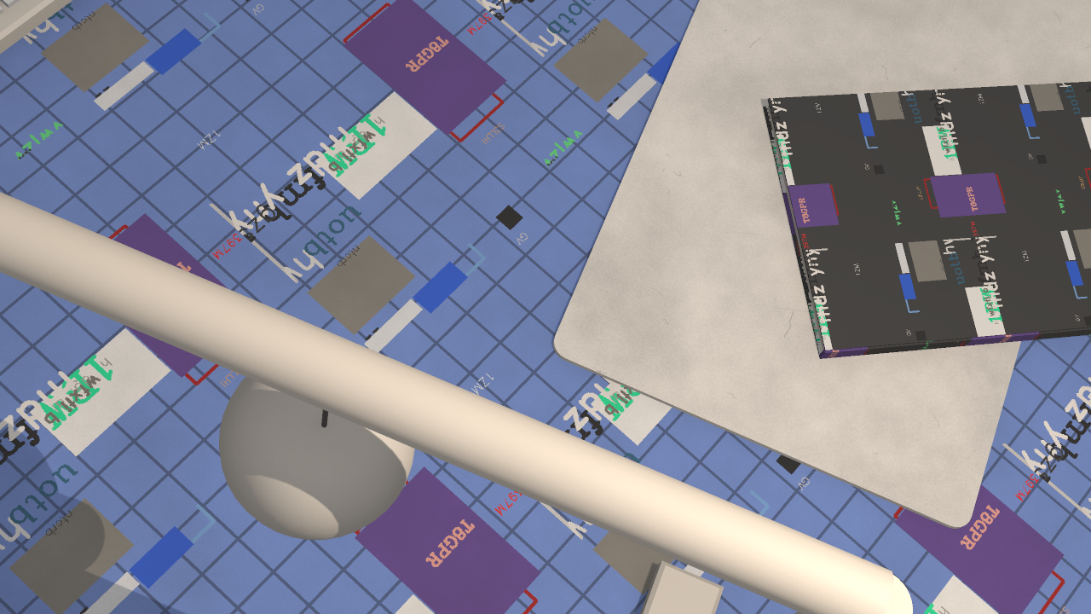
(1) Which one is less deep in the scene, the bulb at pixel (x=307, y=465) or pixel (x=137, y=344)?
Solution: the bulb at pixel (x=307, y=465)
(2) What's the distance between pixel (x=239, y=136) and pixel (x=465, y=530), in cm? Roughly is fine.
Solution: 22 centimetres
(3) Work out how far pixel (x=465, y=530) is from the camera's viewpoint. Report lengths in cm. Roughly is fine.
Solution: 69 centimetres
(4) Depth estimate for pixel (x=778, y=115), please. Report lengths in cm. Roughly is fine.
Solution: 78 centimetres
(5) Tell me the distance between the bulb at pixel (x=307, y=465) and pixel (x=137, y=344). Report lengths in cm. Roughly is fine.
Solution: 30 centimetres
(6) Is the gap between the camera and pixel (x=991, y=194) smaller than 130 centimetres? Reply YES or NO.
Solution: YES
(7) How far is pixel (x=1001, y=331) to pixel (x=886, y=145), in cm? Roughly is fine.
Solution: 11 centimetres
